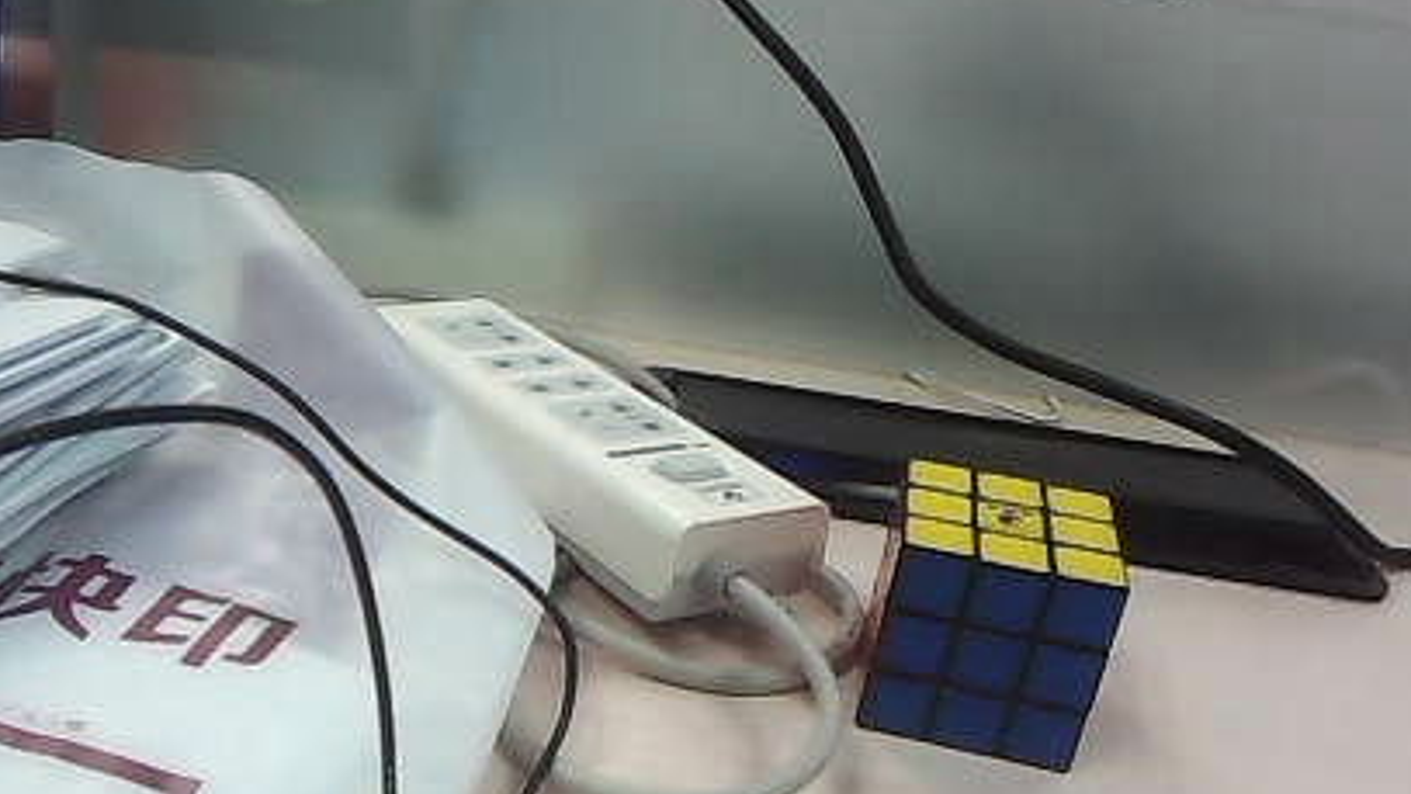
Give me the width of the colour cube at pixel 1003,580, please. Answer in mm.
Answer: roughly 59 mm
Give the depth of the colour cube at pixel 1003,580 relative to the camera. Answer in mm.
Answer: roughly 401 mm
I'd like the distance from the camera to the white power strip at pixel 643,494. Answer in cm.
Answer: roughly 44.3 cm
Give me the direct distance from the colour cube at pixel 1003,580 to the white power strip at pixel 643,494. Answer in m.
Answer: roughly 0.101 m
